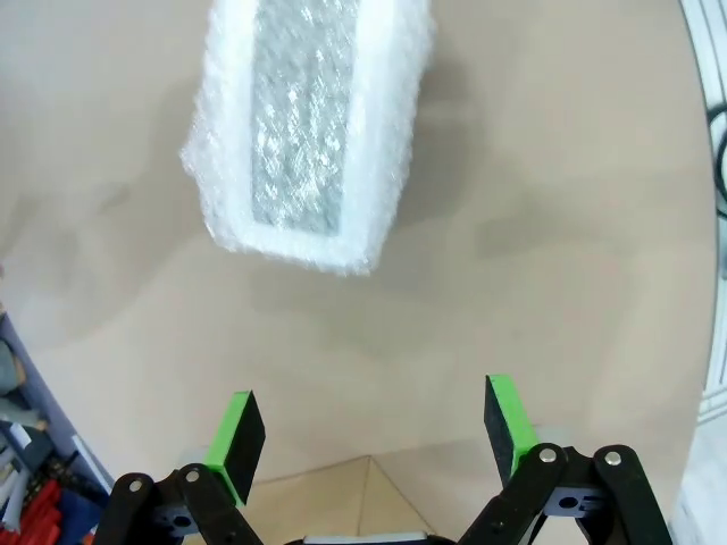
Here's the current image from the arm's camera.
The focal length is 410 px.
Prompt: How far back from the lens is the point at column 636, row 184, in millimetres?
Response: about 198 mm

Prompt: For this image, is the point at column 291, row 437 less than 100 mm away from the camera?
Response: no

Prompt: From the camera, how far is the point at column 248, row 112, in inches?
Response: about 6.0 in

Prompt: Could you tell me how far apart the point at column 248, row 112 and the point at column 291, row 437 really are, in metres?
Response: about 0.241 m

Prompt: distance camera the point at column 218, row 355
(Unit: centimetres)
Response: about 27.7 cm

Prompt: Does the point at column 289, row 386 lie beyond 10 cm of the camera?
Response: yes

